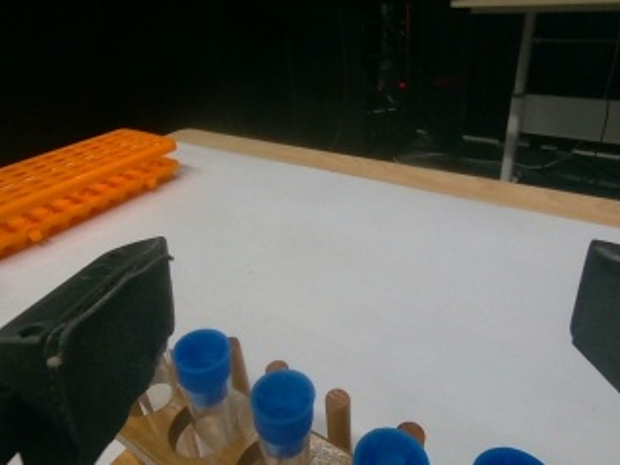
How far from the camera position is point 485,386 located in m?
0.240

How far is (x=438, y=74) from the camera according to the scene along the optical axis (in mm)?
1820

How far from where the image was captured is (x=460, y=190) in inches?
19.09

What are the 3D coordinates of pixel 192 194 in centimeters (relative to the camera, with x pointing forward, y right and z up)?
(50.3, -13.7, 4.5)

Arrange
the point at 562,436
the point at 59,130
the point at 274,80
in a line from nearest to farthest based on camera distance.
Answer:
1. the point at 562,436
2. the point at 59,130
3. the point at 274,80

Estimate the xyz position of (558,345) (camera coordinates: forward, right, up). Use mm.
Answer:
(259, 158, -72)

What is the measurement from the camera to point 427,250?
360 mm

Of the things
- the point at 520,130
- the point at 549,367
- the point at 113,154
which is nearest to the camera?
the point at 549,367

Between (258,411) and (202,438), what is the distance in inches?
1.86

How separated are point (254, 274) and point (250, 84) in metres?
1.577

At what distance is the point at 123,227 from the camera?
0.448 meters

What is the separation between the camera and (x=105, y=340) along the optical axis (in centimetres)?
6.8

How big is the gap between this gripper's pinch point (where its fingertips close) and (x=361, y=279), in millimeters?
228

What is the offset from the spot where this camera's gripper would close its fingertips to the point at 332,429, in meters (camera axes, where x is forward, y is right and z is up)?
(0.048, -0.005, -0.068)

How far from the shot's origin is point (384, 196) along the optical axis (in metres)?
0.450

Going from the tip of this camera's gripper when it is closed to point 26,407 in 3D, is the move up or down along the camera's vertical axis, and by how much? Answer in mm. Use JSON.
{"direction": "down", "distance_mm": 18}

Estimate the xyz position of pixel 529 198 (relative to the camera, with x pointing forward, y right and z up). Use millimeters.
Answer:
(454, 244, 38)

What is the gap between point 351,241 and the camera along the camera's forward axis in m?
0.384

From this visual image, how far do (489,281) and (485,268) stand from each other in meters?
0.017

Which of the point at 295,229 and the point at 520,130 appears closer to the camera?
the point at 295,229

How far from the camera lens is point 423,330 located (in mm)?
283

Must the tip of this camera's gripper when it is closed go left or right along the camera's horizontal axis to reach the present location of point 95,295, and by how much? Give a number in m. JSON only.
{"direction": "left", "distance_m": 0.047}

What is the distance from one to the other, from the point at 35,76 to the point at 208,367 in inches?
45.13

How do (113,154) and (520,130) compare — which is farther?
(520,130)

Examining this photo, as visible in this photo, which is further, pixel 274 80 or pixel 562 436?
pixel 274 80

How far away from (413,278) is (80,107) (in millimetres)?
1108

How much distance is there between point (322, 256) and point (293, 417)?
0.268 metres
